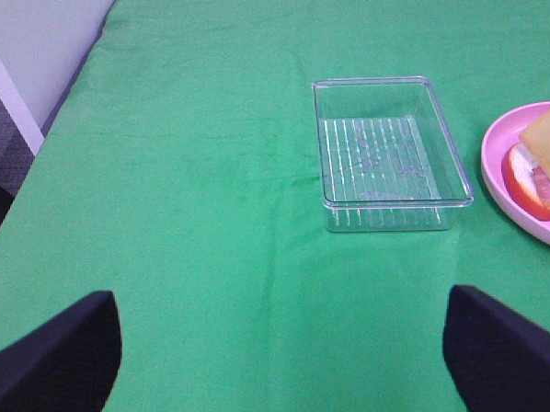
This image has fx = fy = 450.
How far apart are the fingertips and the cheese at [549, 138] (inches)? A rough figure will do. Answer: 16
